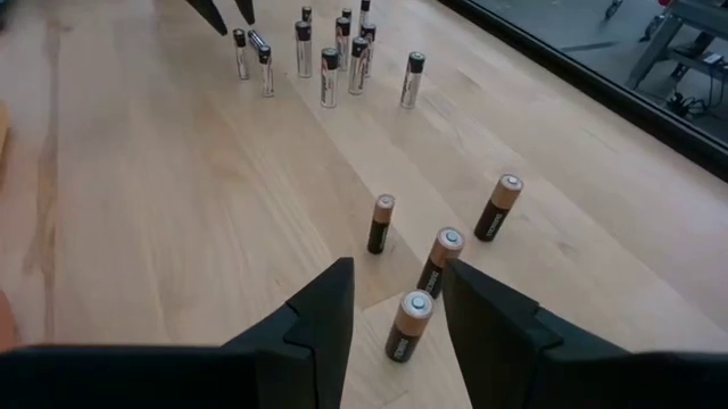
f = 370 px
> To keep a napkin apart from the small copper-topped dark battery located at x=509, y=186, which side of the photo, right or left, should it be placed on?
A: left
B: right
A
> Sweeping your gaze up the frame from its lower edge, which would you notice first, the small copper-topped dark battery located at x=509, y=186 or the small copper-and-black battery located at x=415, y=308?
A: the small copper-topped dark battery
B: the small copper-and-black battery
B
